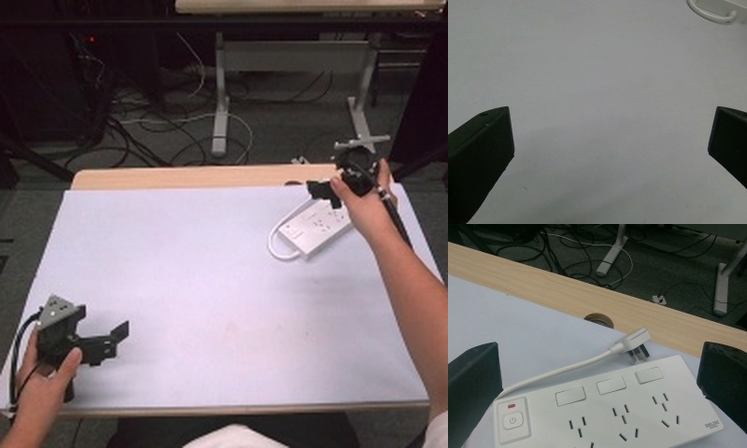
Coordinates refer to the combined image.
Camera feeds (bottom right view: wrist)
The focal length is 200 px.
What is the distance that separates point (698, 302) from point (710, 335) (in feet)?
3.575

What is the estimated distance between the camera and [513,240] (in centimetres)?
146.9

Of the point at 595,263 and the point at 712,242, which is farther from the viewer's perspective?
the point at 712,242

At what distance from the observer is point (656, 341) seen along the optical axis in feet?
1.044

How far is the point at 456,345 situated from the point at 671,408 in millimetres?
267

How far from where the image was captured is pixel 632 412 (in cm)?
20.3

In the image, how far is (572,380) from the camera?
0.795 ft

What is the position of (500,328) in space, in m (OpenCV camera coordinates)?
(-0.135, -0.011, 0.272)

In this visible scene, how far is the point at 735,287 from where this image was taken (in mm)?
1395

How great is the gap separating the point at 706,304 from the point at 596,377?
1.293m

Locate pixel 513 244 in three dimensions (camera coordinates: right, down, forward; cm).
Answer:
(-61.9, -68.1, 144.4)

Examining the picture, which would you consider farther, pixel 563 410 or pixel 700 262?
pixel 700 262

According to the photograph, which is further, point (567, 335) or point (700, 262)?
point (700, 262)

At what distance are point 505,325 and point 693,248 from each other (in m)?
1.772

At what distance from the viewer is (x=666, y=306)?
4.153 feet

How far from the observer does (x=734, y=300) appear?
132.7 cm

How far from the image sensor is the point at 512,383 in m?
0.230
